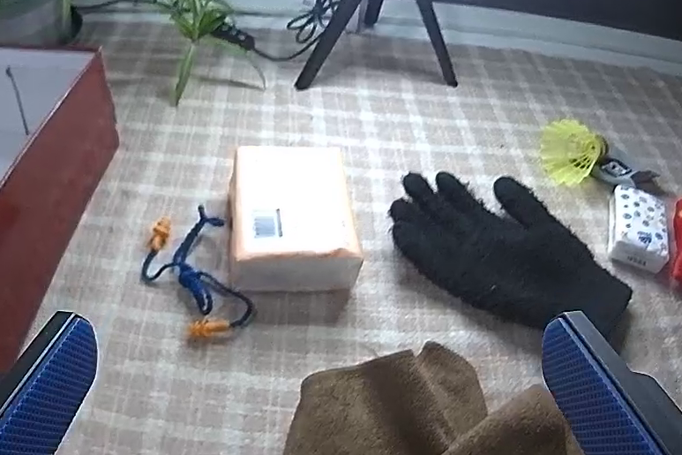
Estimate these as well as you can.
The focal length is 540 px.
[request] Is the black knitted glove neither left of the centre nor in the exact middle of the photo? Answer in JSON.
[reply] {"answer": "yes"}
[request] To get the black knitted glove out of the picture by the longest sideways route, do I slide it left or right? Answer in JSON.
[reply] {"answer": "left"}
